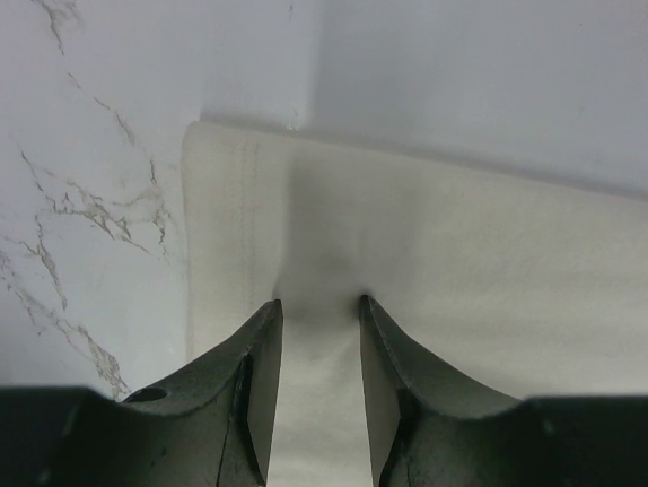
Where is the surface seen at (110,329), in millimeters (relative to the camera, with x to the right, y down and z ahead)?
(-84, 34, 171)

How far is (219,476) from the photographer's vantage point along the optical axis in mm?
63

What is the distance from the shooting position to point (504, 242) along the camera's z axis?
0.137 metres

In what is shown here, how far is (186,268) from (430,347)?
0.297 feet

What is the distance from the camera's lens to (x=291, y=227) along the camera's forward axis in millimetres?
145

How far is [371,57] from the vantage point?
12.3 centimetres

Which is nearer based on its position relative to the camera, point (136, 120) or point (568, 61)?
point (568, 61)

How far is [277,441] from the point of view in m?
0.181

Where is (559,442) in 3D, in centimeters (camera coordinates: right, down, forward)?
(1.7, 1.4, 3.1)

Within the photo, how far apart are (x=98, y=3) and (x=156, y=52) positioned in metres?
0.020

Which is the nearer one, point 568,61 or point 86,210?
point 568,61

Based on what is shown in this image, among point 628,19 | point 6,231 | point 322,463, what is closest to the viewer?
point 628,19

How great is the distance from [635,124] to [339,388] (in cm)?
12.7

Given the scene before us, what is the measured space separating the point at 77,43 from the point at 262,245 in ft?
0.269

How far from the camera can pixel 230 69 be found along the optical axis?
0.129 metres

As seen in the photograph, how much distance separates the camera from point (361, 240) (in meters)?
0.143

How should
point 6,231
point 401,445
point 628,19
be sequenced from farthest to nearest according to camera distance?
point 6,231
point 628,19
point 401,445

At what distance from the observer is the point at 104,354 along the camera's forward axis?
17.6cm

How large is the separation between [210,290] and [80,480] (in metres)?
0.126

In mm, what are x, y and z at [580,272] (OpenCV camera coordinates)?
(80, 9, 137)

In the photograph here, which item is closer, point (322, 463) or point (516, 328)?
point (516, 328)

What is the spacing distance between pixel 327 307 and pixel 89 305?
3.63 inches

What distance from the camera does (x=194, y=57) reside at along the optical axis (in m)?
0.129
